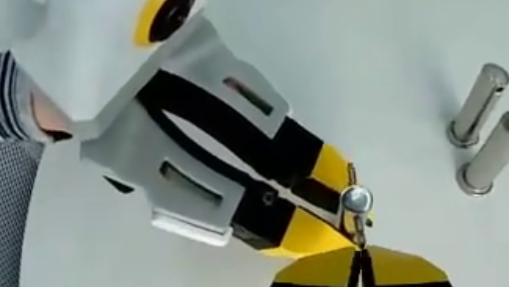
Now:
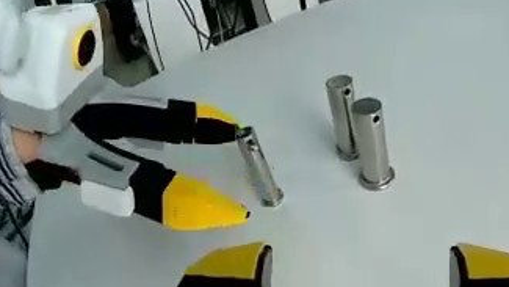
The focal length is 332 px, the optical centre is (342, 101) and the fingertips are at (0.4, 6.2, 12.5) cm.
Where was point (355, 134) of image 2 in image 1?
[483, 133]
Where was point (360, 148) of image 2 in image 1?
[481, 150]
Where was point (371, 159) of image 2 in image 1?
[485, 169]
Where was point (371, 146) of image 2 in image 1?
[494, 161]
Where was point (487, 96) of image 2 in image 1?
out of view
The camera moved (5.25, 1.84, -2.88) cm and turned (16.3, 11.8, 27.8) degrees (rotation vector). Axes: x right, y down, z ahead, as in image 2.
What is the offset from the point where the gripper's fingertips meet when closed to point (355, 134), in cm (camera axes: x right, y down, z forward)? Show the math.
In image 1: (483, 133)
Lens distortion: too large to triangulate
Depth by eye: about 21.3 cm
Right of the camera = (x - centre x) * depth / focal length = (355 - 342) * 21.3 / 332 = 0.8 cm
Down from the camera = (y - centre y) * depth / focal length = (134 - 101) * 21.3 / 332 = 2.1 cm
From the fingertips = (right, down, depth) - fingertips = (0.8, 2.1, 21.3) - (0.4, 6.2, 12.5) = (0.4, -4.1, 8.8) cm
If I closed now, would that point be between the fingertips? no
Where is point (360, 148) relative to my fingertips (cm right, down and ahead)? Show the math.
In image 1: (481, 150)
Lens distortion: too large to triangulate
Depth by eye: about 21.5 cm
Right of the camera = (x - centre x) * depth / focal length = (360 - 342) * 21.5 / 332 = 1.2 cm
Down from the camera = (y - centre y) * depth / focal length = (148 - 101) * 21.5 / 332 = 3.0 cm
From the fingertips = (right, down, depth) - fingertips = (1.2, 3.0, 21.5) - (0.4, 6.2, 12.5) = (0.8, -3.2, 9.0) cm
If I closed now, would that point be between the fingertips? no
